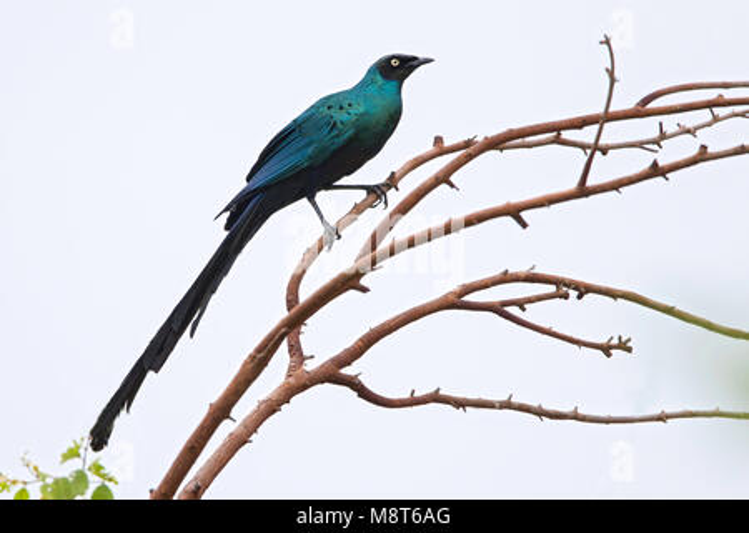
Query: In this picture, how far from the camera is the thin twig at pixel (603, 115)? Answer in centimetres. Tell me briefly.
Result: 114 centimeters from the camera.
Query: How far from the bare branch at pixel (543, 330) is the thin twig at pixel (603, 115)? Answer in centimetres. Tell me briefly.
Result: Looks like 19 centimeters.
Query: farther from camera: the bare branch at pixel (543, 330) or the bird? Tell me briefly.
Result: The bird is the farther one.
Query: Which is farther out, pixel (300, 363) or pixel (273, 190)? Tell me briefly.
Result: Probably pixel (273, 190).
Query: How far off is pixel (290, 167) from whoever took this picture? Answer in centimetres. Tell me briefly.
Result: The depth is 144 centimeters.
